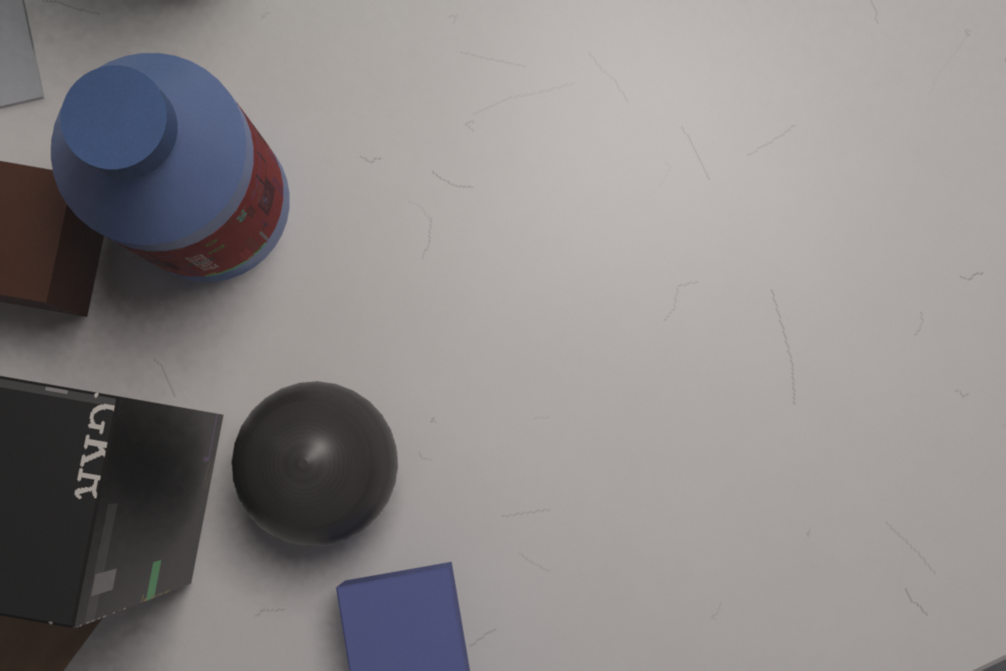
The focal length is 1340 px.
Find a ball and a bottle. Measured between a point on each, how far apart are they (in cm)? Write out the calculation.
Ball: at (314, 463), depth ≈ 43.5 cm
Bottle: at (169, 167), depth ≈ 39.5 cm
Offset across the image ≈ 9.8 cm
Depth offset = 43.5 - 39.5 = 4.0 cm
Total distance = √(offset across the image² + depth offset²) = √(9.8² + 4.0²) = 10.6 cm
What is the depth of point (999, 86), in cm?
50.4
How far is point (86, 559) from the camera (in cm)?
35.5
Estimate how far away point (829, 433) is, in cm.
49.2
